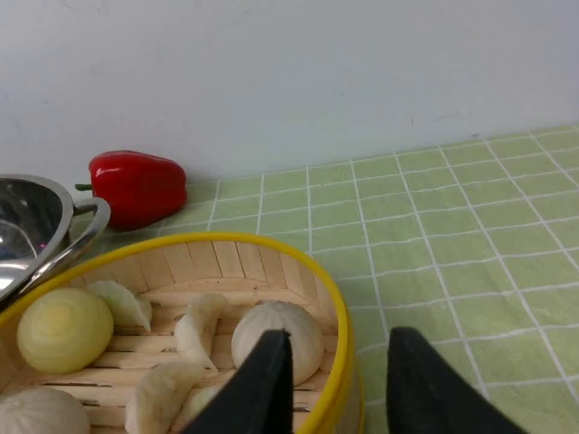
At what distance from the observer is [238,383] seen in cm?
9.1

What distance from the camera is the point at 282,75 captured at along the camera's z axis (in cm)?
54.2

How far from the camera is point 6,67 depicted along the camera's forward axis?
53.8 centimetres

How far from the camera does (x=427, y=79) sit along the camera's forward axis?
546 millimetres

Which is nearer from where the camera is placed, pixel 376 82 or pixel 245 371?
pixel 245 371

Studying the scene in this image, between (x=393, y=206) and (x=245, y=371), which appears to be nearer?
(x=245, y=371)

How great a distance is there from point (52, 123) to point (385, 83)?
0.338 meters

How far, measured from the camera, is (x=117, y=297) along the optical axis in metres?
0.365

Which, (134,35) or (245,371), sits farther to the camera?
(134,35)

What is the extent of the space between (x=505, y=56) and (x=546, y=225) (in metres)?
0.196

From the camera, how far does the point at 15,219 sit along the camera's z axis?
50.5cm

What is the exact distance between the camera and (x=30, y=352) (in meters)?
0.328

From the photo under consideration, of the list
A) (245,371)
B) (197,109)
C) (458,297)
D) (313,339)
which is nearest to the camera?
(245,371)

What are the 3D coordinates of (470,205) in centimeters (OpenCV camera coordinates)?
(15.8, -1.0, 47.1)

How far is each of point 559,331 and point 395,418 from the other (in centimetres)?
27.2

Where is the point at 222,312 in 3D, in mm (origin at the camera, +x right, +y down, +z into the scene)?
(-44, 63, 363)

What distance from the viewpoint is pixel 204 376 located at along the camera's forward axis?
31.4 cm

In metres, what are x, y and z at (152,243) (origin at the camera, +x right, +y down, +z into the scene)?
(-0.096, 0.019, 0.391)

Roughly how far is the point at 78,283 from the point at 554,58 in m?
0.479

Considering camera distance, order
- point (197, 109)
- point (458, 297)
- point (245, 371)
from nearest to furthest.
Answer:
point (245, 371)
point (458, 297)
point (197, 109)

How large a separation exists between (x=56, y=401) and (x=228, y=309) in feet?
0.387

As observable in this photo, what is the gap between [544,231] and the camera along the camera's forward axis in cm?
42.4

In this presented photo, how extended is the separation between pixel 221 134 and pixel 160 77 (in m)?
0.081
